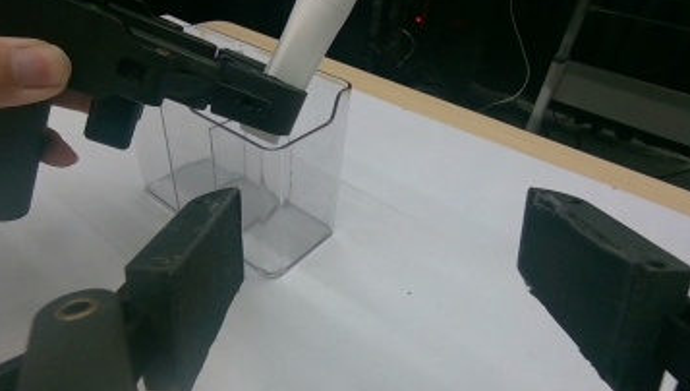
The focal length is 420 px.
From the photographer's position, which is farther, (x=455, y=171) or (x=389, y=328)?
(x=455, y=171)

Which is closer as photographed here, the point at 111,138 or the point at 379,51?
the point at 111,138

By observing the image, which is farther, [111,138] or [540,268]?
[111,138]

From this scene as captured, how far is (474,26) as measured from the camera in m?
1.60

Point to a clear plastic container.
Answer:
[302,190]

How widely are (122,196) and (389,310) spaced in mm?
191

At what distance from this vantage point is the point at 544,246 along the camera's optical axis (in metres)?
0.09

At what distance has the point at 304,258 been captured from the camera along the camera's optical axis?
9.97 inches

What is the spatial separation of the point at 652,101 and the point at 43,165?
5.372 ft

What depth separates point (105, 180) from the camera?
0.29 metres

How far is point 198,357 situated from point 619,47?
189.2 centimetres

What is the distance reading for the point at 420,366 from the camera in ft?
0.67

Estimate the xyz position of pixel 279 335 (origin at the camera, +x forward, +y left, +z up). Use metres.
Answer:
(0.211, 0.033, -0.070)

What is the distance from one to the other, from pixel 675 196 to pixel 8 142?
487 millimetres

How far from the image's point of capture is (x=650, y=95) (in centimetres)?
135.1

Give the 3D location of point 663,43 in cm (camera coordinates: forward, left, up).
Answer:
(146.6, -112.5, 53.6)

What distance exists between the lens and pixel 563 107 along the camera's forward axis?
70.88 inches

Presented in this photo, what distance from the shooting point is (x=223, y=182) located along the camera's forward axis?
217 millimetres
